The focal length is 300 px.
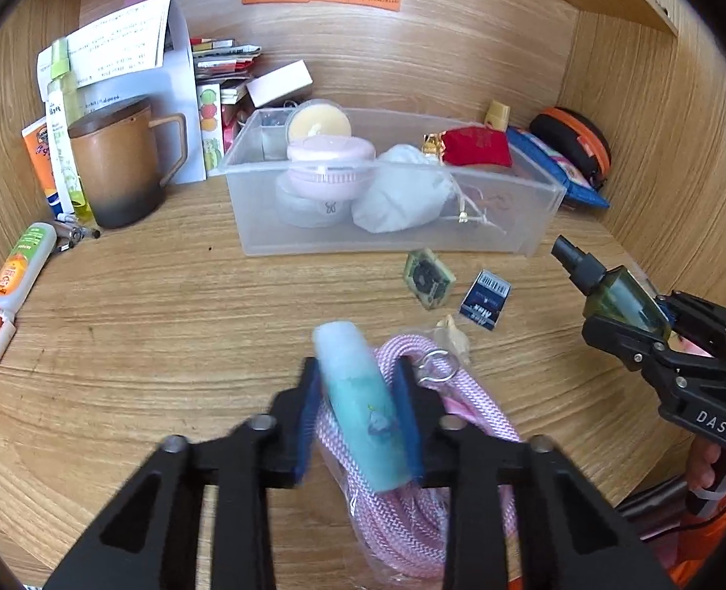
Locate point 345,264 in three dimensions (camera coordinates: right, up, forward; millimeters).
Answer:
(-13, 22, 213)

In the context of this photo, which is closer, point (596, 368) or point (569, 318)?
point (596, 368)

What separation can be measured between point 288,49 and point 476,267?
356 millimetres

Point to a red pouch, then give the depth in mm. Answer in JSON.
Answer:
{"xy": [475, 146], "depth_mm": 237}

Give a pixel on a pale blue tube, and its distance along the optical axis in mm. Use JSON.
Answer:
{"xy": [359, 404], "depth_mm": 103}

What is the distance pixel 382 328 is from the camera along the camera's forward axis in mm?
179

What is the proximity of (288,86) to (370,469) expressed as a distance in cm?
35.3

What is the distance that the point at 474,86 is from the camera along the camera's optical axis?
0.361m

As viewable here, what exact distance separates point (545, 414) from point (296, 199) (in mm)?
202

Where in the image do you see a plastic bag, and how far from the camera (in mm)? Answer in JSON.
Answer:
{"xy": [407, 502], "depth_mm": 94}

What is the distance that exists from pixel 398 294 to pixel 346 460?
121 millimetres

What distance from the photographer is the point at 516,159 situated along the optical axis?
24.2 centimetres

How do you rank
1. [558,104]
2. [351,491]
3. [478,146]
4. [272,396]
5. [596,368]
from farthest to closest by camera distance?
[558,104], [478,146], [596,368], [272,396], [351,491]

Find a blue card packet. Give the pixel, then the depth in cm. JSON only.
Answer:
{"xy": [485, 299], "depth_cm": 19.5}

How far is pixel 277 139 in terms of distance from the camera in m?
0.285

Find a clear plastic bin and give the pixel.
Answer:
(544, 194)

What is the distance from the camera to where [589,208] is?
0.364m

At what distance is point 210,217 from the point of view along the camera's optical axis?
9.35 inches

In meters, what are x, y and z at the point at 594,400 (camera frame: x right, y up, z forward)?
(0.159, -0.073, 0.151)

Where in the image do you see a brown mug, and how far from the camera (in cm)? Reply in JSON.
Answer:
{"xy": [115, 165], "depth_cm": 17.3}

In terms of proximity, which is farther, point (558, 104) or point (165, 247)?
point (558, 104)

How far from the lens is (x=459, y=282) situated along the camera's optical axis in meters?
0.215

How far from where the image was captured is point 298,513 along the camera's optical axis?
0.102 metres
